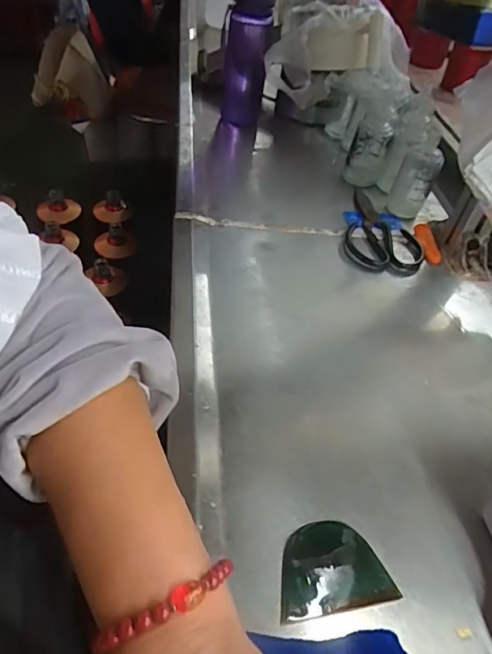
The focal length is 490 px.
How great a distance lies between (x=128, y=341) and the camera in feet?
0.869

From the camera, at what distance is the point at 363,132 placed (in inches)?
30.59

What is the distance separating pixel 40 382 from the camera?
0.780 ft

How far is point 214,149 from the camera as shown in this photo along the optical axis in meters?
0.828

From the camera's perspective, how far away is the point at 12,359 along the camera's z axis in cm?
24.6

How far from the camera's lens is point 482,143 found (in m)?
0.535

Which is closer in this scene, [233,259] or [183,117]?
[233,259]

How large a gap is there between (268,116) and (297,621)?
2.789ft

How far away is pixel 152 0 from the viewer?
5.574 feet

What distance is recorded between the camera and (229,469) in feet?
1.314

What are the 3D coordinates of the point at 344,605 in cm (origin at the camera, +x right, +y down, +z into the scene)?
(6.7, 19.0, 34.0)

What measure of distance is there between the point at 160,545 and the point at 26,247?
16.6 cm

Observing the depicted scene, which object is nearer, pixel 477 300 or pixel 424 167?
pixel 477 300

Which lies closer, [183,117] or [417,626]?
[417,626]

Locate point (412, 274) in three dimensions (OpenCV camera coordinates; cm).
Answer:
(22.3, -7.1, 66.6)

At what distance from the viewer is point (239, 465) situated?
16.10 inches

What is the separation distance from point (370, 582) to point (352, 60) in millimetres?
790

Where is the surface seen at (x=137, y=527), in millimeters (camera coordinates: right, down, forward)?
(-49, 90, 220)

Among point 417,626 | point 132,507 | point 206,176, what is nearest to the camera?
point 132,507

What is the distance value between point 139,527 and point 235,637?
0.199 ft

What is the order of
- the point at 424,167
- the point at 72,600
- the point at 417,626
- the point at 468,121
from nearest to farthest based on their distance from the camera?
the point at 417,626, the point at 72,600, the point at 468,121, the point at 424,167

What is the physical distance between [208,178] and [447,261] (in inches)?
15.18

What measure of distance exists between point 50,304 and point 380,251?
1.646ft
